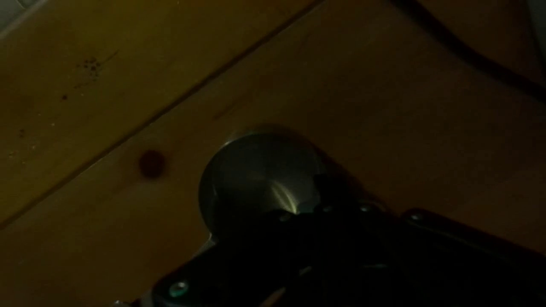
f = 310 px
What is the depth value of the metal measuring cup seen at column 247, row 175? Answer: Roughly 17.2 centimetres.
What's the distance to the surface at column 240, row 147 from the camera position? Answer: Roughly 17.2 centimetres.
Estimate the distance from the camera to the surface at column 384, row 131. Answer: Roughly 18.8 centimetres.
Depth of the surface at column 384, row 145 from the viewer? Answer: Roughly 19.0 centimetres.
